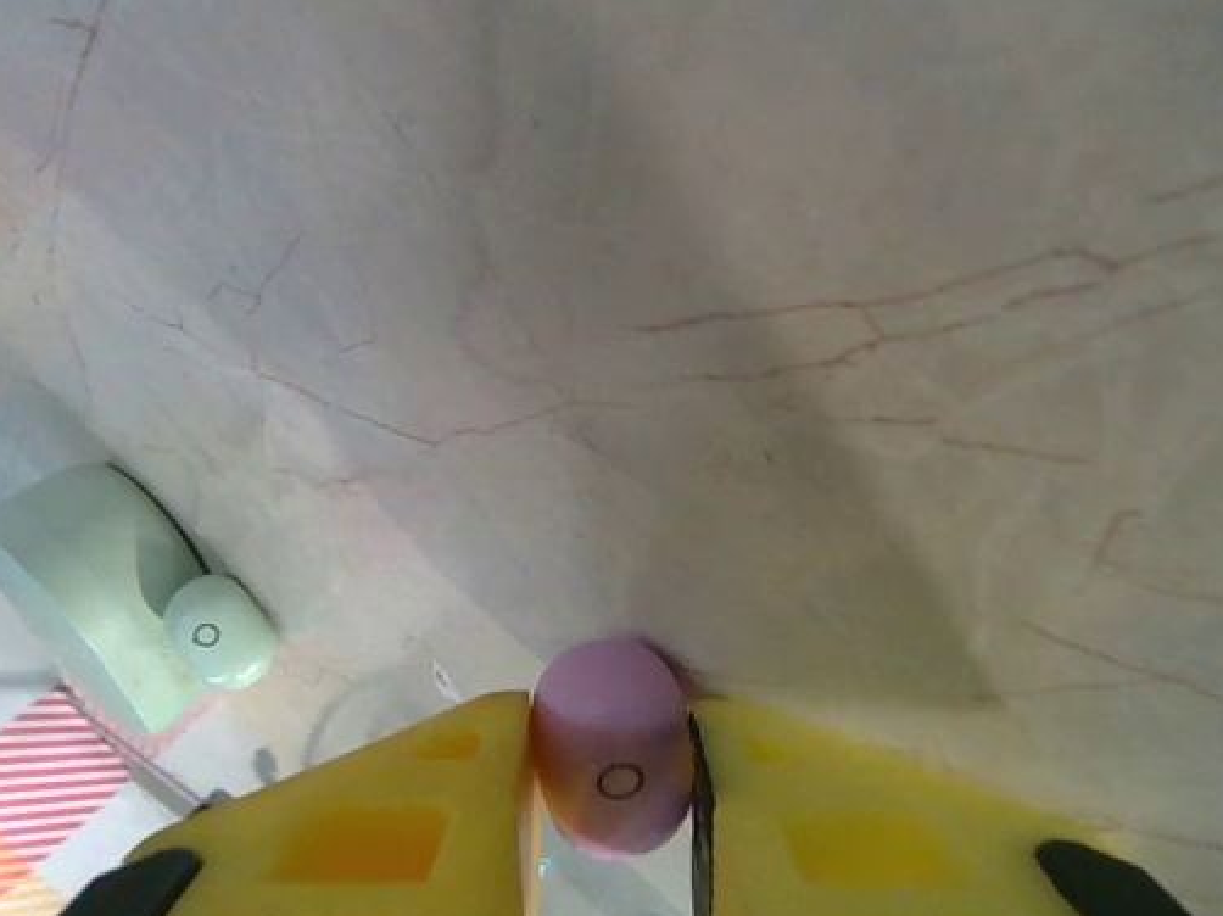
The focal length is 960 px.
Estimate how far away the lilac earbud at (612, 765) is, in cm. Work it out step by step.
Physical size ≈ 1.9 cm
Edge pixels: (612, 639), (612, 853)
Size in the image = 853 − 639 = 214 px
Distance from the camera = focal length × physical size ÷ size in the image = 960 × 1.9 ÷ 214 = 8.5 cm
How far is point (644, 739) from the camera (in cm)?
8.5
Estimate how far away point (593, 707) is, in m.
0.09
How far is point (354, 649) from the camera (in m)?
0.15
